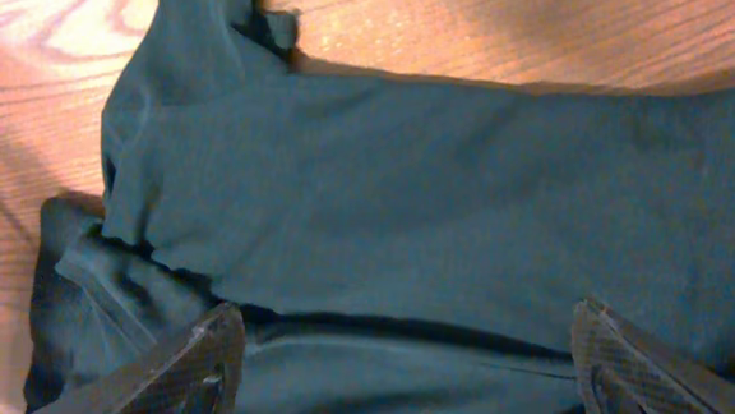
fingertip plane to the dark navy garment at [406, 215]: 18 cm
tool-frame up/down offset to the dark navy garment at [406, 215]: 7 cm down
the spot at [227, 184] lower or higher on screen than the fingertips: higher
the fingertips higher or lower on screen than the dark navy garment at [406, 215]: lower
